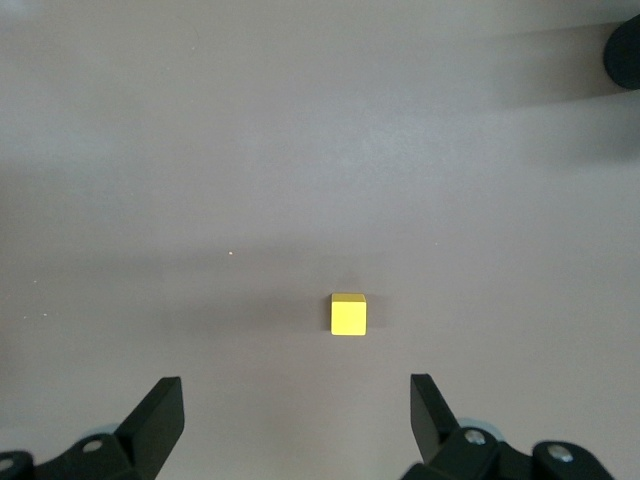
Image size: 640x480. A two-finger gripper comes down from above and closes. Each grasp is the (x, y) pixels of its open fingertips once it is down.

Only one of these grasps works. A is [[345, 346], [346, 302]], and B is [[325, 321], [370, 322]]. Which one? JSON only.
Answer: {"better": "B", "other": "finger_hits_object"}

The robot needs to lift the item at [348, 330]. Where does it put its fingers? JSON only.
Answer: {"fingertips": [[325, 311], [370, 311]]}

